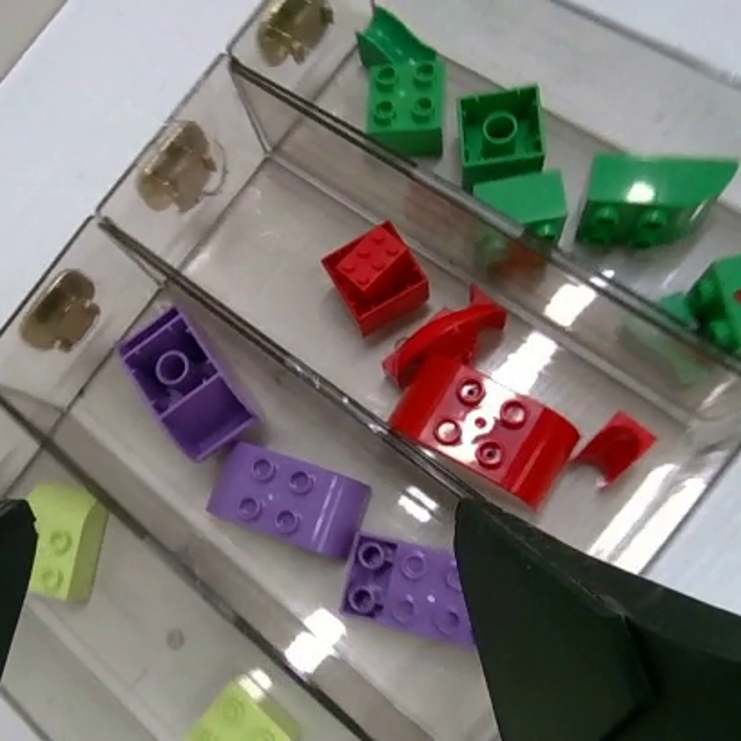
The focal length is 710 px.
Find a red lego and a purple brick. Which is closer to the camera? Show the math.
Red lego: pixel (508, 437), depth ~ 24.2 cm
Purple brick: pixel (287, 499), depth ~ 27.6 cm
Depths: 24.2 < 27.6
Closer: red lego
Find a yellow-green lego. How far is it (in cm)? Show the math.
Position in the image: (69, 517)
Endpoints: (67, 486), (67, 600)
Size in pixels = 600 - 486 = 114 px
Real size ~ 4.9 cm
Distance = focal length * real size / size in pixels = 710 * 4.9 / 114 = 30.5 cm
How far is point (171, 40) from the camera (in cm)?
35.7
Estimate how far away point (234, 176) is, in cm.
32.0
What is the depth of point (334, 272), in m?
0.288
